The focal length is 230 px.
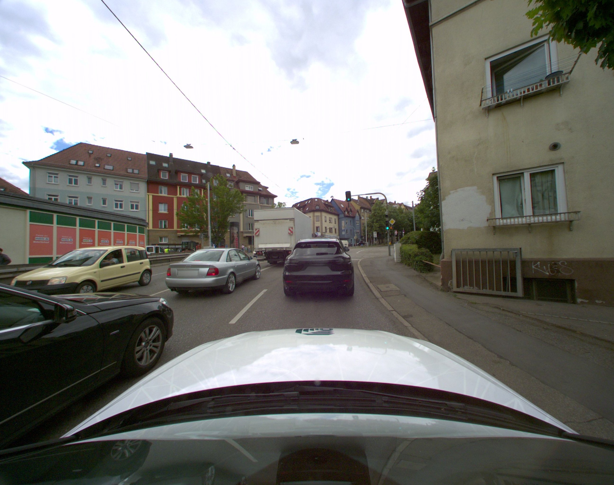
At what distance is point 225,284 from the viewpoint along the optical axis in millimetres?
6671

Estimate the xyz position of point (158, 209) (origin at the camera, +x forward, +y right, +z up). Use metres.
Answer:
(44.23, -29.35, 5.97)

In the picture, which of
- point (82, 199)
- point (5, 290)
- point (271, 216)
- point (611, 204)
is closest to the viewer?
point (5, 290)

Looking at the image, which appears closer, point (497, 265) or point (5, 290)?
point (5, 290)

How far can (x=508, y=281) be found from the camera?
5760mm

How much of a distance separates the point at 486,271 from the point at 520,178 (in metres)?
2.35

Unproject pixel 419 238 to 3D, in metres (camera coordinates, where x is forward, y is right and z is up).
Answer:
(15.36, 7.24, 0.15)

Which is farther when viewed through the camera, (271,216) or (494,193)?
(271,216)

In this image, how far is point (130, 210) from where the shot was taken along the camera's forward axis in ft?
136

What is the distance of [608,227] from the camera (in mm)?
4701

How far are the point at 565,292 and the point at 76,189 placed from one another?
181ft

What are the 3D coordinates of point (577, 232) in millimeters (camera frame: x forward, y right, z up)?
(4932, 5707, 191)

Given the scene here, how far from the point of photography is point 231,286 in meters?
7.06

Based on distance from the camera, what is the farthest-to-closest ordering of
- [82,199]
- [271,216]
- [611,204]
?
[82,199] → [271,216] → [611,204]

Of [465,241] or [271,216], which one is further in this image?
[271,216]

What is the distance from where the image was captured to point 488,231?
580cm

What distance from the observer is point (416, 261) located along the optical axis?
8942 millimetres

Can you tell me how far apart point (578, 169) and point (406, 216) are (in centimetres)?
7418

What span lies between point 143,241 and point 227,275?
1653 centimetres

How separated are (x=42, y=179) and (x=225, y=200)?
104 feet

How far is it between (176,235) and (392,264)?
4553 cm

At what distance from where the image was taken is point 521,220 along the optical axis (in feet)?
17.9

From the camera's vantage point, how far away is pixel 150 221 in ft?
141
